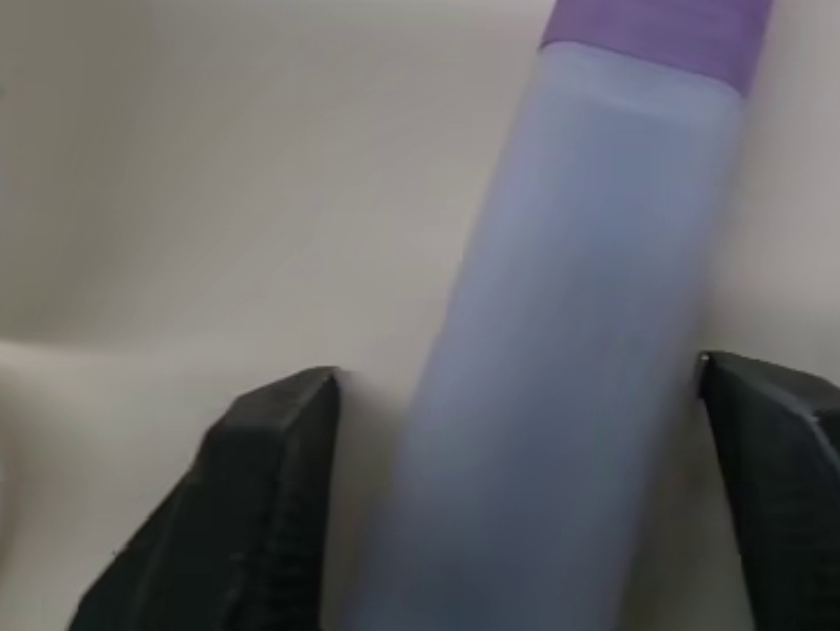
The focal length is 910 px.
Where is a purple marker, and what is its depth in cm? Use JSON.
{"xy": [479, 618], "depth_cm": 8.3}
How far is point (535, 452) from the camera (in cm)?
8.8
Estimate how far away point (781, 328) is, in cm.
10.7
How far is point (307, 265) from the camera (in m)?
0.112
